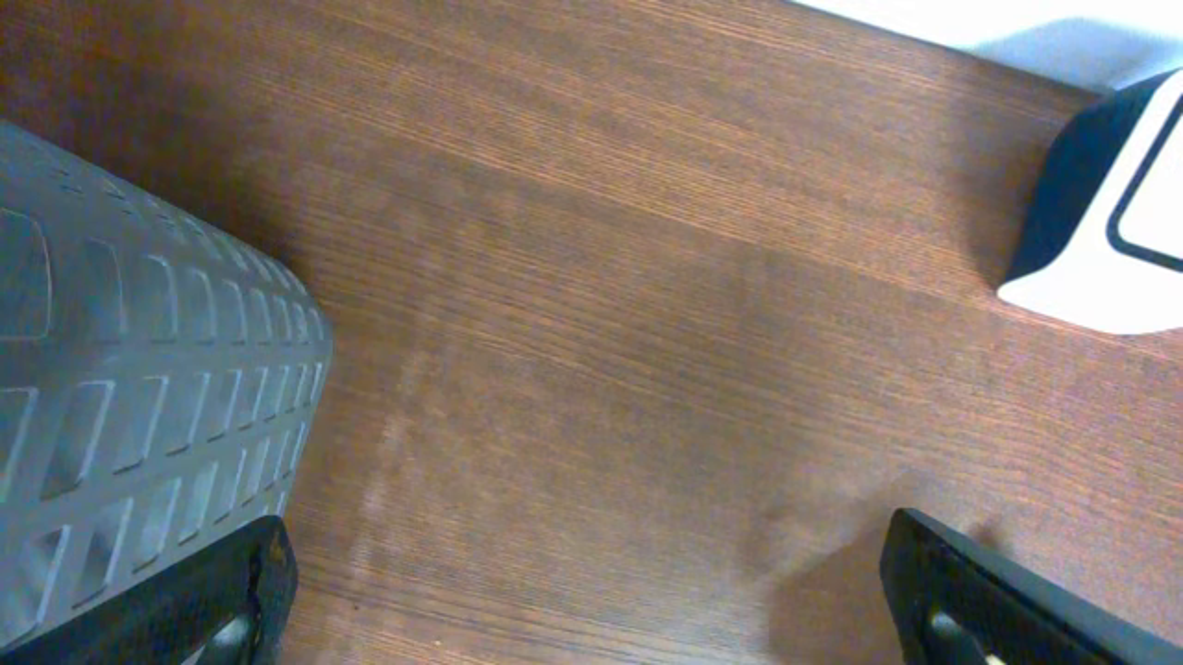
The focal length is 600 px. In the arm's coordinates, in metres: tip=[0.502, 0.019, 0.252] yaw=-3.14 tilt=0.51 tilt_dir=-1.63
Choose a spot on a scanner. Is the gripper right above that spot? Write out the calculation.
Scanner: pixel (1109, 204)
Spot straight below the gripper: (574, 411)
Offset right in the picture ~ 0.265 m
Offset up in the picture ~ 0.111 m
Picture right, in the arm's axes = (cos(yaw), sin(yaw)) = (cos(-3.14), sin(-3.14)) = (-1.000, -0.002)
Picture up, in the arm's axes = (-sin(yaw), cos(yaw)) = (0.002, -1.000)
Move = offset right * picture right + offset up * picture up = 0.265 * (-1.000, -0.002) + 0.111 * (0.002, -1.000) = (-0.265, -0.112) m
Goal = tip + move = (0.502, 0.019) + (-0.265, -0.112) = (0.237, -0.093) m
Length of the move = sqrt((-0.265)**2 + (-0.112)**2) = 0.288 m
Lined up (within 0.02 m)? 0.288 >= 0.02, so no
